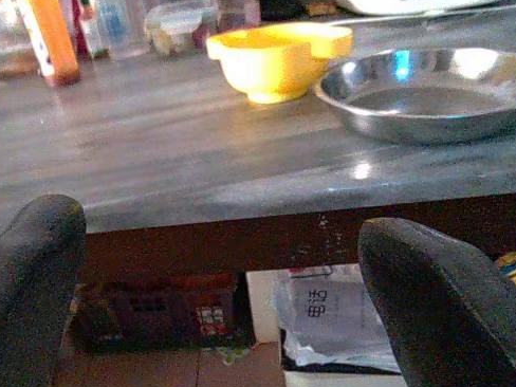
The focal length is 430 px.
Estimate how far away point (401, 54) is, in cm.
37.0
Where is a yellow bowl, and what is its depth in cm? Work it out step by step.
Pixel: (276, 59)
Opposite edges: (223, 72), (351, 50)
Size in the image = √((351 - 223)² + (72 - 50)²) = 130 px
Real size ≈ 11.4 cm
Distance from the camera = focal length · real size / size in the image = 430 · 11.4 / 130 = 37.7 cm
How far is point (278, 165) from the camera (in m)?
0.300
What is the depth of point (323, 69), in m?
0.372
